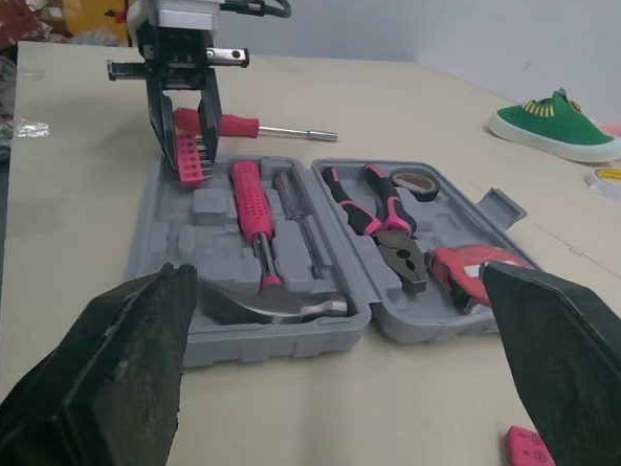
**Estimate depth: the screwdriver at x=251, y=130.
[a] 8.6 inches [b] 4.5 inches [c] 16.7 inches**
c

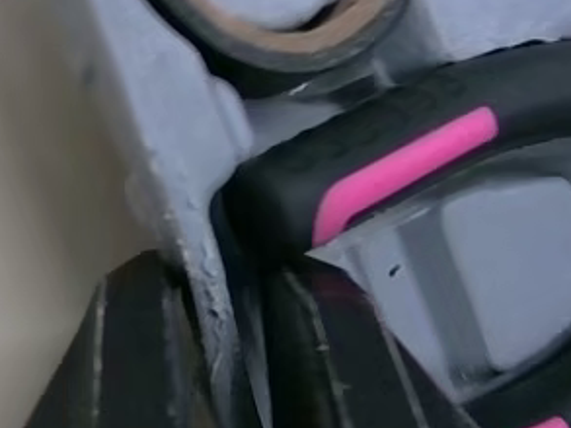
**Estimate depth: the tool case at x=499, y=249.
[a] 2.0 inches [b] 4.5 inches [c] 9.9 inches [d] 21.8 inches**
b

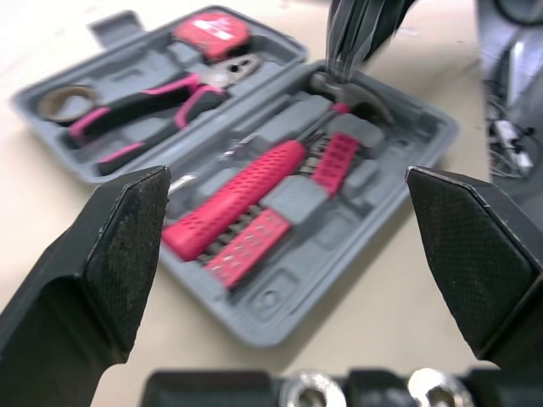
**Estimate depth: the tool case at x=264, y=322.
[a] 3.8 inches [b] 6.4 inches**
b

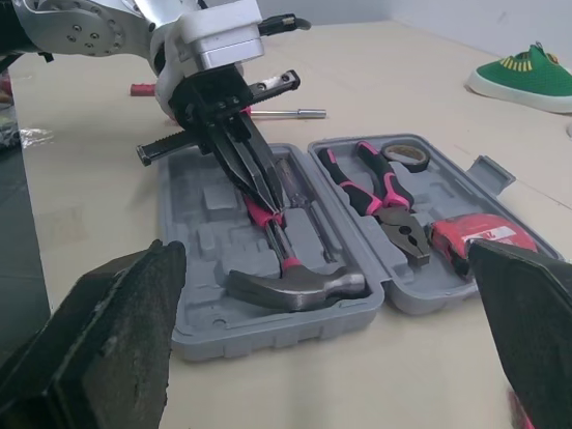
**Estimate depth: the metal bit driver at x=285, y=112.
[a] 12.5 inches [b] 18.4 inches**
b

